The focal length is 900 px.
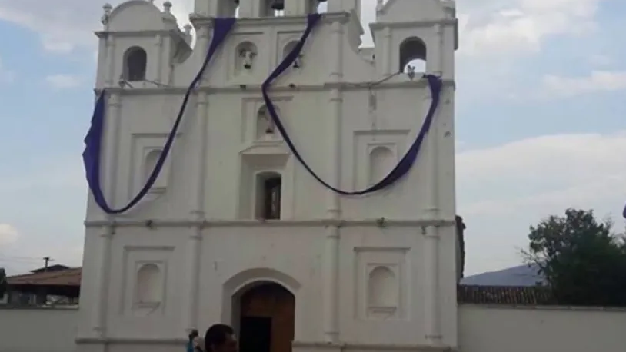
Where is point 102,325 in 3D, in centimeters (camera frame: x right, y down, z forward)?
(-562, 400, 2425)

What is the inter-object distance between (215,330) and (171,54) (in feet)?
71.5

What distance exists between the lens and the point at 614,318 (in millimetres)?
22473

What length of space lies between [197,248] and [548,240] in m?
34.0

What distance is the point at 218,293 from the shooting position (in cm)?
2384

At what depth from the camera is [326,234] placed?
77.6 feet

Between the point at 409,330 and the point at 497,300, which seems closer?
the point at 409,330

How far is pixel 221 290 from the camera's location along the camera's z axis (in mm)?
23837

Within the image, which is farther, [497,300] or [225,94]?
[497,300]

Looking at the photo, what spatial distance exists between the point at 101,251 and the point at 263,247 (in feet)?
14.8

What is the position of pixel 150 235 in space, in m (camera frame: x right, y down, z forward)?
(-4.43, 1.62, 24.69)

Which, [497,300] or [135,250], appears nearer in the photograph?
[135,250]

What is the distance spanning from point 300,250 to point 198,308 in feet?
10.1

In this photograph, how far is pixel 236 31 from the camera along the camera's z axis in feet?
84.6

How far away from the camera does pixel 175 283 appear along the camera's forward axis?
2430 centimetres

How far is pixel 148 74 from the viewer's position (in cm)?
2592

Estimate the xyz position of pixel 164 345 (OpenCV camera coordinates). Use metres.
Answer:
(-3.89, 4.46, 23.87)

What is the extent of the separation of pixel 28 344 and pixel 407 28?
13503mm

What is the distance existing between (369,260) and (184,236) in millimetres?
5059

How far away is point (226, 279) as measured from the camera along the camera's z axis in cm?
2388

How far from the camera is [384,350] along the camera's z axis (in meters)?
23.0
